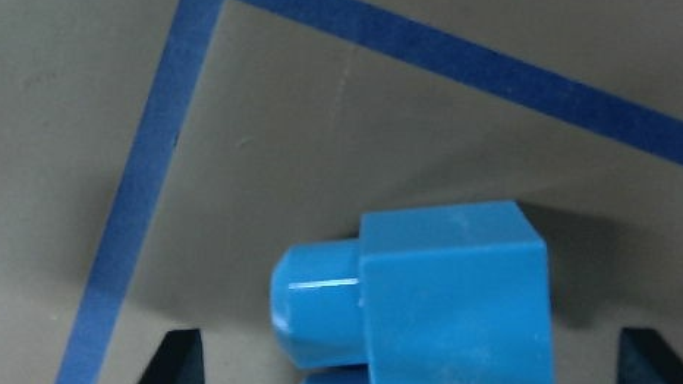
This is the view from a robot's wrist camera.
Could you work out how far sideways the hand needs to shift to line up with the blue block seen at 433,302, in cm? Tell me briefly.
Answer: Best guess: 0.2 cm to the right.
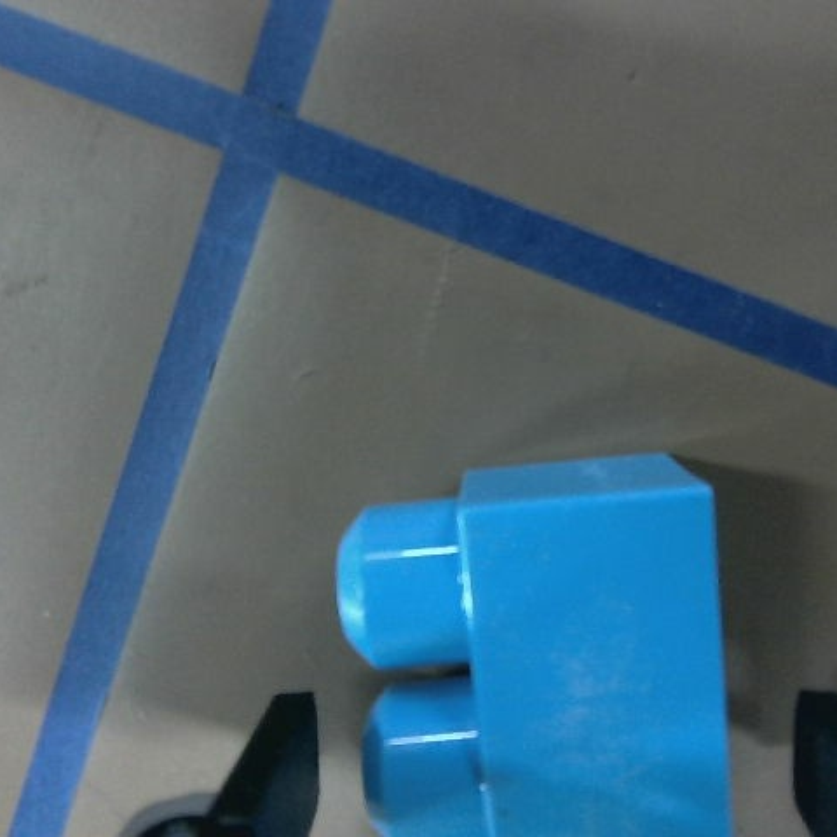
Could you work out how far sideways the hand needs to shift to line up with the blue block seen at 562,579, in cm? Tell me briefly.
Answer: Best guess: 0.3 cm to the left.
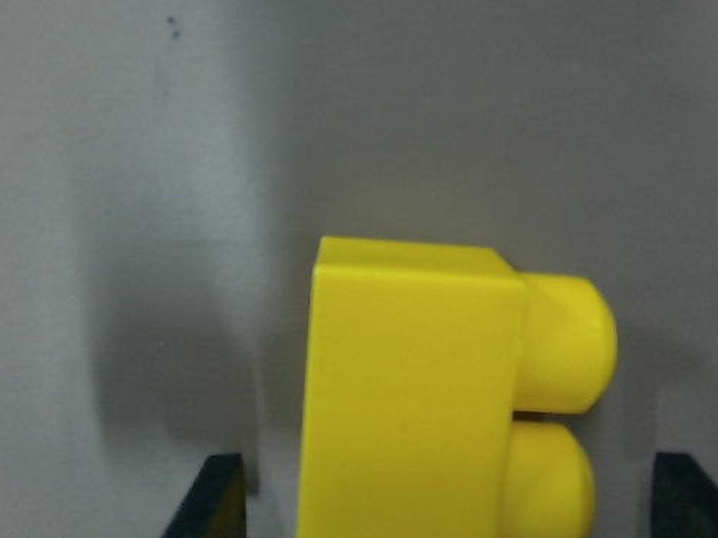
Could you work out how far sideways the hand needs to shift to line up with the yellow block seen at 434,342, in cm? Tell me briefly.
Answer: Best guess: 0.6 cm to the left.
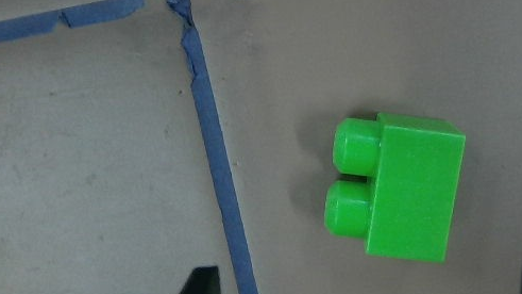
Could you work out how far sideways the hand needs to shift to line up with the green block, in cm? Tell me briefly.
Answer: Best guess: 2.2 cm to the right.
